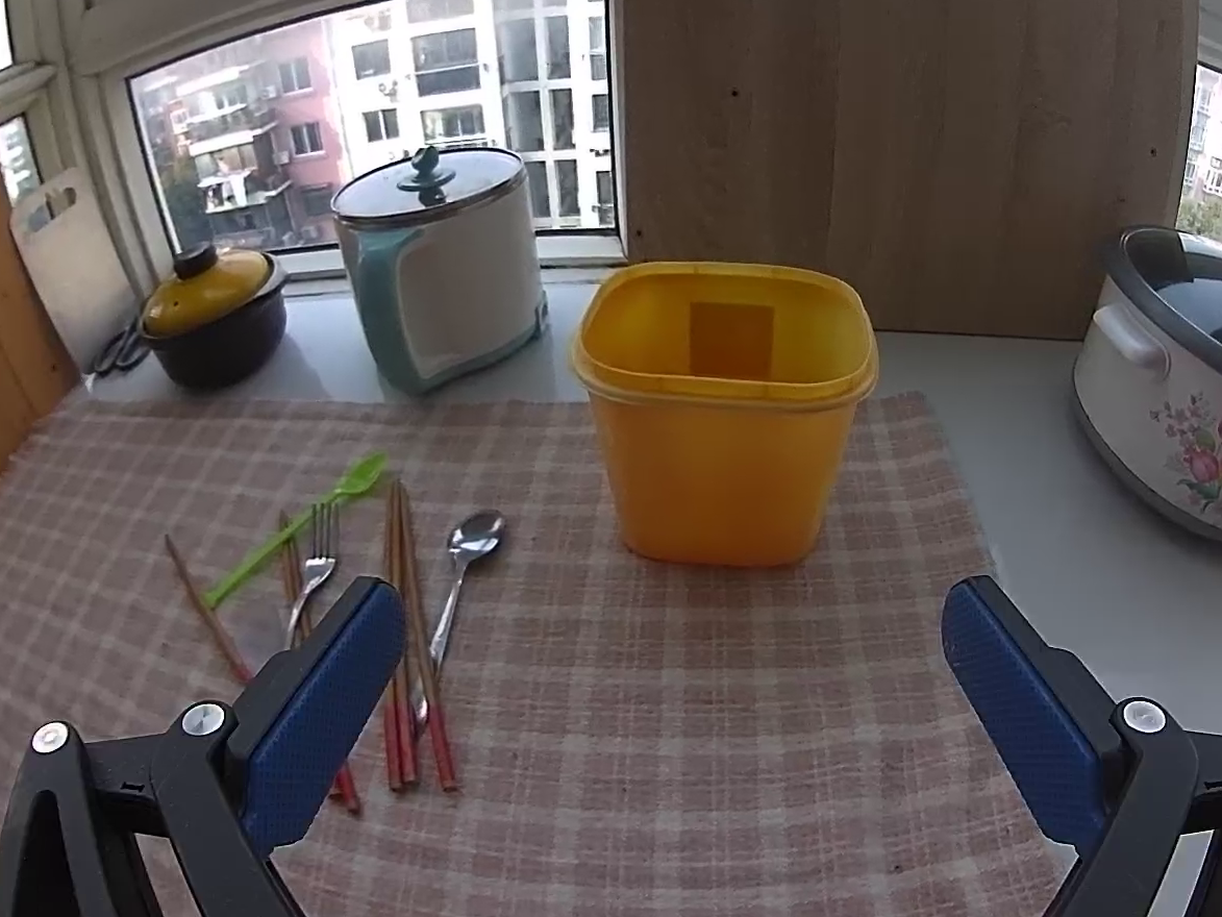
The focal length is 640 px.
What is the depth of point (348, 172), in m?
0.630
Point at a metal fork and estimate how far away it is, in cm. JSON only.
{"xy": [324, 537], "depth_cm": 37.5}
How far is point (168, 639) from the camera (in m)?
0.296
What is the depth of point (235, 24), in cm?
47.4
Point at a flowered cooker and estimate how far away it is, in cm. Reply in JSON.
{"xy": [1221, 391], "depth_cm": 28.8}
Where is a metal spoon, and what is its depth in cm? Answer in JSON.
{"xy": [475, 537], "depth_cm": 37.9}
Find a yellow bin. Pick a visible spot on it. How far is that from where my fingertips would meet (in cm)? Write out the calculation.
Where the fingertips would meet: at (680, 571), depth ≈ 12.9 cm
Yellow bin: at (689, 357), depth ≈ 39.2 cm
Ahead = object depth − fingertip depth = 39.2 − 12.9 = 26.3 cm
Right of the fingertips ≈ 0.7 cm
Down from the fingertips ≈ -5.9 cm
Distance = √(ahead² + right² + down²) = √(26.3² + 0.7² + (-5.9)²) = 27.0 cm
